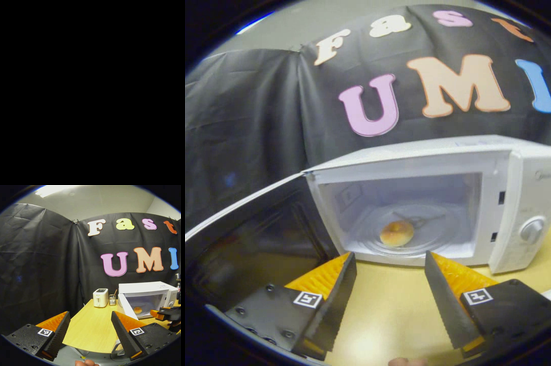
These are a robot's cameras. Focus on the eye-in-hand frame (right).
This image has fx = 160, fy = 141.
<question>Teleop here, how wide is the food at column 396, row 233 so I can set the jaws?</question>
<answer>7.3 cm</answer>
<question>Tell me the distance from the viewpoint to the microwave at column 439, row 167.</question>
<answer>21.4 cm</answer>
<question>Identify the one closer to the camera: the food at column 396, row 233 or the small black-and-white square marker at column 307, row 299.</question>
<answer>the small black-and-white square marker</answer>
